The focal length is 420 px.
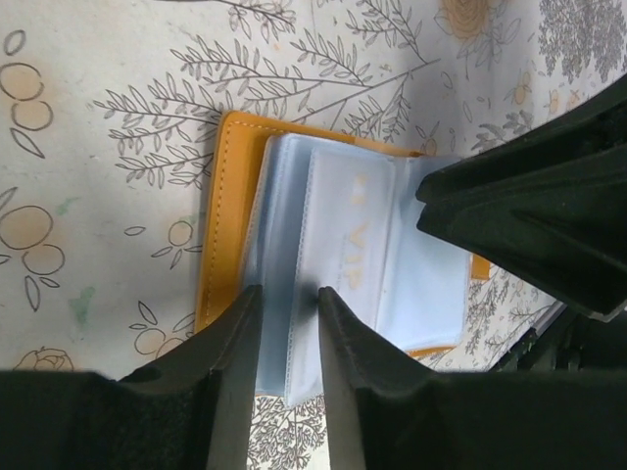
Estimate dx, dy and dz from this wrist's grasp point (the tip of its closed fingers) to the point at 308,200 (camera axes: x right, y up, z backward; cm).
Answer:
(0.6, 3.3, -0.1)

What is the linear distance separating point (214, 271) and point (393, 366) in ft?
0.26

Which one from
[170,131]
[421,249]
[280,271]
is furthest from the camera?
[421,249]

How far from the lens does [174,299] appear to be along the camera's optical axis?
0.14 m

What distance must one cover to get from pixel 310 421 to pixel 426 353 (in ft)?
0.28

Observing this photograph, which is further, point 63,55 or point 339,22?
point 339,22

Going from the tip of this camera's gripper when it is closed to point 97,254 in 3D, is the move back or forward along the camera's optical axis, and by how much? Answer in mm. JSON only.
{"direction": "back", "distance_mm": 29}

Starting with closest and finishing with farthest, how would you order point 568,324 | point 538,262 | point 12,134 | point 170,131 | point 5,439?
point 5,439, point 12,134, point 170,131, point 538,262, point 568,324

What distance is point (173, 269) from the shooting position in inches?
5.36

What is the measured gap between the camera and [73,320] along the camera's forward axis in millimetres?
119

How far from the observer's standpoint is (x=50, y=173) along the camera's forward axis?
0.11 m

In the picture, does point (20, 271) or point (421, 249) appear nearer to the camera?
point (20, 271)

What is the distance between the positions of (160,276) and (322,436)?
11.7cm

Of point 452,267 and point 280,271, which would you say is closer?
point 280,271

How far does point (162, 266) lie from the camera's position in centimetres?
13.3

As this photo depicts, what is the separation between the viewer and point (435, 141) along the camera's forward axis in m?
0.21

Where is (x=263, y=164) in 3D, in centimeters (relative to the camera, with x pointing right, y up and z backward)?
(-1.7, 2.4, -14.3)

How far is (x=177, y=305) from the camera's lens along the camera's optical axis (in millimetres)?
139

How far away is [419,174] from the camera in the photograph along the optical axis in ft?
0.63

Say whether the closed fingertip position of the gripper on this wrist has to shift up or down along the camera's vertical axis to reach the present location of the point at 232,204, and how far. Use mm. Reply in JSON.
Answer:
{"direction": "up", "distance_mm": 31}

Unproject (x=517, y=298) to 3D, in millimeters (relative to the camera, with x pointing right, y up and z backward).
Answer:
(143, -44, -300)

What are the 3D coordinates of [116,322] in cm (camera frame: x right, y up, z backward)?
(-6.1, -2.7, -12.7)

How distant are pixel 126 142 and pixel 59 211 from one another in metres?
0.03

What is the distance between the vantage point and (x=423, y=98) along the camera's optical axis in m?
0.20

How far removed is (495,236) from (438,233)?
22 millimetres

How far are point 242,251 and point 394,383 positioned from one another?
8.6 cm

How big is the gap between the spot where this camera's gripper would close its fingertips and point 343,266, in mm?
27
